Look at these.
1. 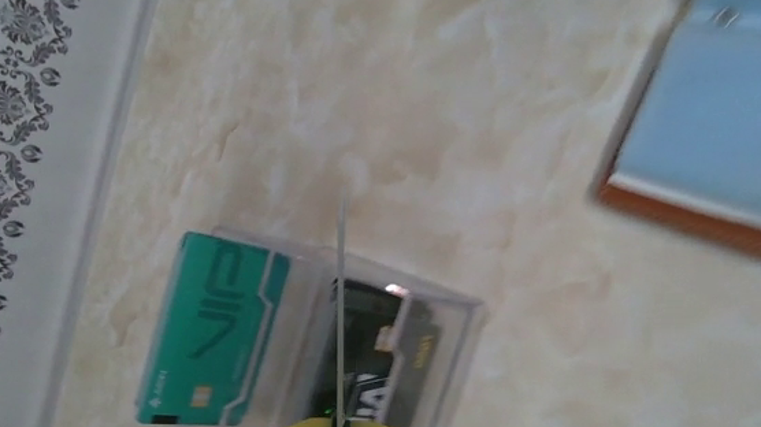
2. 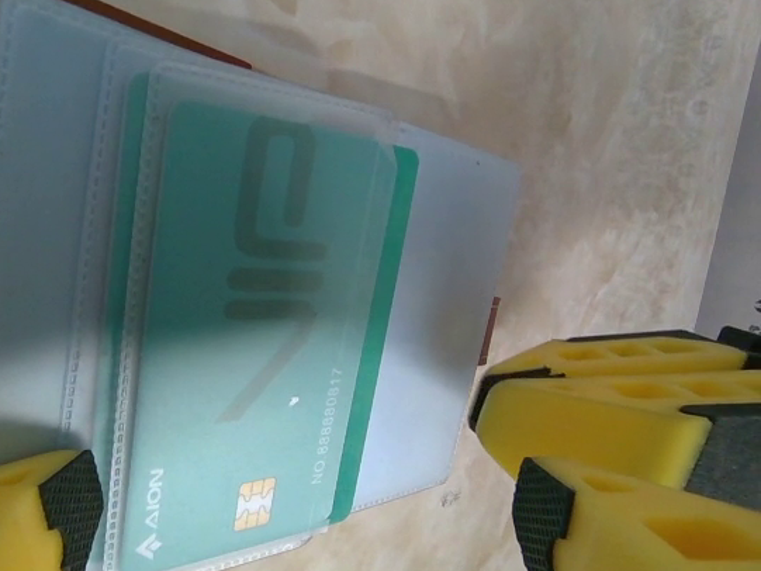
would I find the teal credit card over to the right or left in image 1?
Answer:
left
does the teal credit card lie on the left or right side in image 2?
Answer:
left
